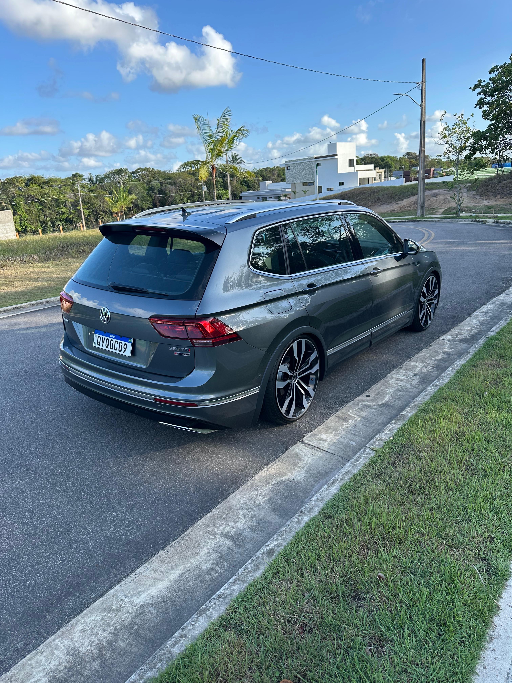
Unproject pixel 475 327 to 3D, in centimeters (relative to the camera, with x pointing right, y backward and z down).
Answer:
(295, -657, -19)

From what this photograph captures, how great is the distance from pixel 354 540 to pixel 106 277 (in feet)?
8.48

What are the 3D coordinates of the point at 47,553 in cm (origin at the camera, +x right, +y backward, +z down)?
(-119, -279, 121)

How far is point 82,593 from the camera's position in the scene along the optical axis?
2.50m

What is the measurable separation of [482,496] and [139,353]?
93.7 inches

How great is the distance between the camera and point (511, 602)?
7.14ft

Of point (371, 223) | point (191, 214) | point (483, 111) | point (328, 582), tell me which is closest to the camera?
point (328, 582)

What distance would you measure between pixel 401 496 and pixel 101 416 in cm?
275

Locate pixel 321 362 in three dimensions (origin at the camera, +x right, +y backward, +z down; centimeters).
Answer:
(59, -438, 19)

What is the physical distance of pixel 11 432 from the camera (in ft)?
13.8

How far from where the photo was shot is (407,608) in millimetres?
2154

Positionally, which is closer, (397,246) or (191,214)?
(191,214)

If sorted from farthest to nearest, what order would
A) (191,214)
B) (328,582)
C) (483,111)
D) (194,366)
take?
(483,111) → (191,214) → (194,366) → (328,582)

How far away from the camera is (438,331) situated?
6.56 meters

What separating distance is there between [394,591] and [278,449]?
1700mm

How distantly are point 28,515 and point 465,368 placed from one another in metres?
4.03

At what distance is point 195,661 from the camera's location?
1980 millimetres

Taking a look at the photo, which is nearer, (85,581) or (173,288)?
(85,581)

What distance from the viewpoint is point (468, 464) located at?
3219mm

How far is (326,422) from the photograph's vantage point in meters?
4.20

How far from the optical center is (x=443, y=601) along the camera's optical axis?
85.1 inches

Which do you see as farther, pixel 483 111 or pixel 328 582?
pixel 483 111

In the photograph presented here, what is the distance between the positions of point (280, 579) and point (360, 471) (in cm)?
111
